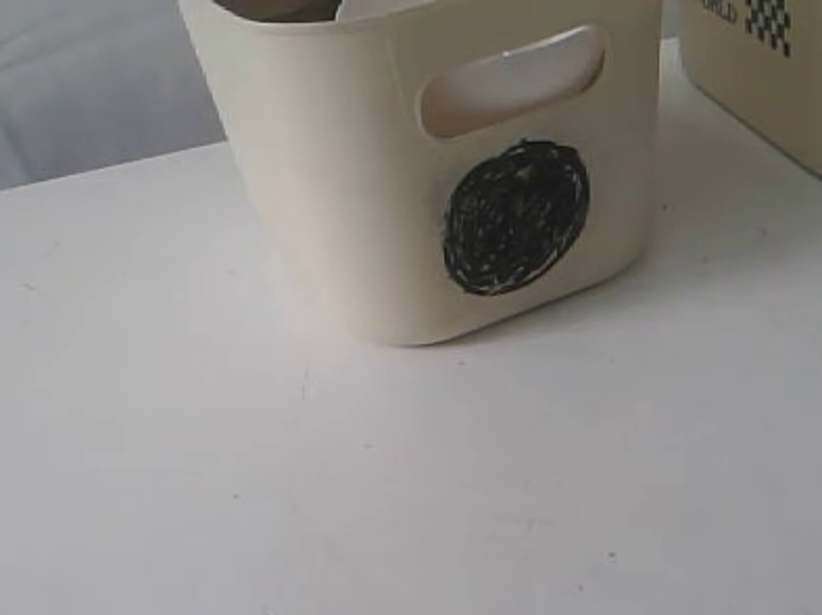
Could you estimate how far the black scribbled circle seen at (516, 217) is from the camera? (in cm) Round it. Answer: Somewhere near 43 centimeters.
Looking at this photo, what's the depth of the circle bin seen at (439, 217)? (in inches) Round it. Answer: Depth: 16 inches.
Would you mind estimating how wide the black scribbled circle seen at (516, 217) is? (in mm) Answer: Close to 69 millimeters.
